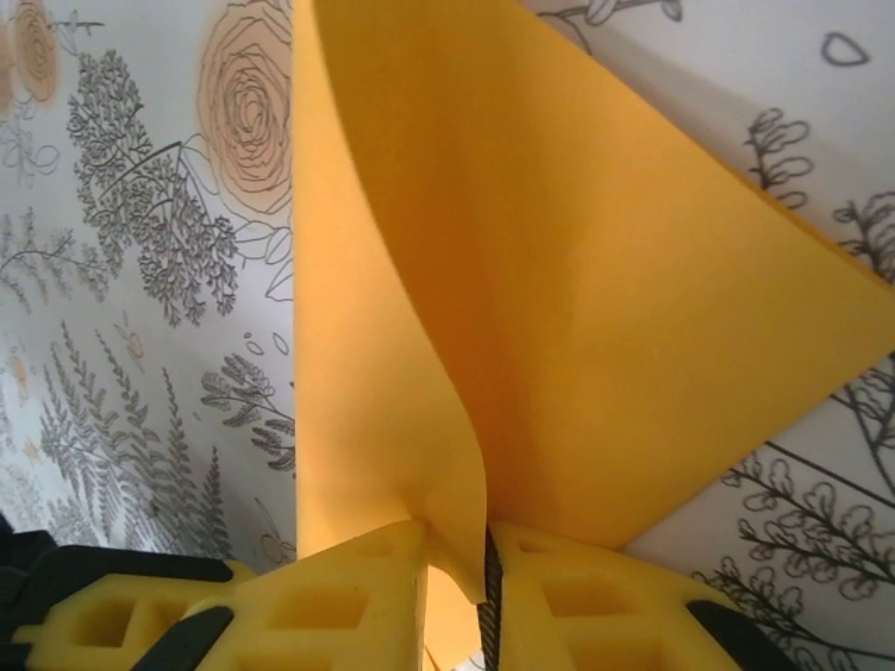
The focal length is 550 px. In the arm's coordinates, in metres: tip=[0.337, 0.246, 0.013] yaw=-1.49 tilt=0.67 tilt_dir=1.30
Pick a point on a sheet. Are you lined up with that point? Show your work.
Sheet: pixel (574, 294)
Where the gripper would land if it went straight down: (458, 543)
Offset right in the picture ≈ 0.020 m
Offset up in the picture ≈ 0.045 m
Picture right, in the arm's axes = (cos(yaw), sin(yaw)) = (cos(-1.49), sin(-1.49)) = (0.081, -0.997)
Picture up, in the arm's axes = (-sin(yaw), cos(yaw)) = (0.997, 0.081)
Move = offset right × picture right + offset up × picture up = 0.020 × (0.081, -0.997) + 0.045 × (0.997, 0.081) = (0.046, -0.016) m
Goal = tip + move = (0.337, 0.246) + (0.046, -0.016) = (0.383, 0.230) m
Distance to move = √(0.046² + (-0.016)²) = 0.049 m
Lined up (within 0.02 m)? 0.049 ≥ 0.02, so no
